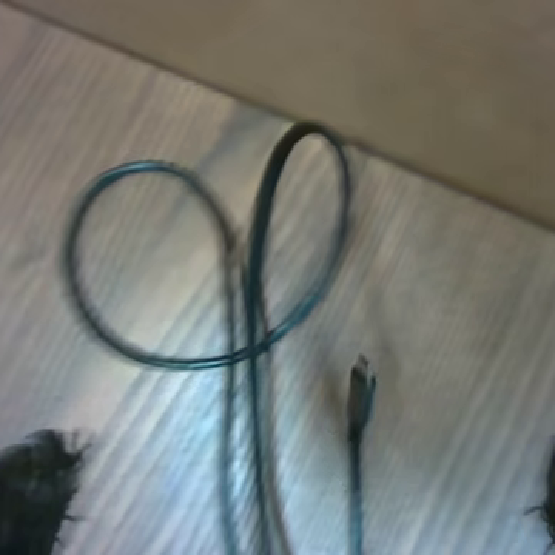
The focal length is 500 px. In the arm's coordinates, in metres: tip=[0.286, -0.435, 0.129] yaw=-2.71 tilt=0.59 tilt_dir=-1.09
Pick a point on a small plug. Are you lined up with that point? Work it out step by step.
Small plug: at (363, 376)
Where the gripper would land: (325, 399)
Offset right in the picture ≈ 0.017 m
Offset up in the picture ≈ 0.010 m
Picture right, in the arm's axes = (cos(yaw), sin(yaw)) = (cos(-2.71), sin(-2.71)) = (-0.908, -0.418)
Picture up, in the arm's axes = (-sin(yaw), cos(yaw)) = (0.418, -0.908)
Move = offset right × picture right + offset up × picture up = 0.017 × (-0.908, -0.418) + 0.010 × (0.418, -0.908) = (-0.011, -0.016) m
Target = tip + move = (0.286, -0.435) + (-0.011, -0.016) = (0.275, -0.451) m
Distance to move = √((-0.011)² + (-0.016)²) = 0.019 m
Lined up (within 0.02 m)? 0.019 < 0.02, so yes
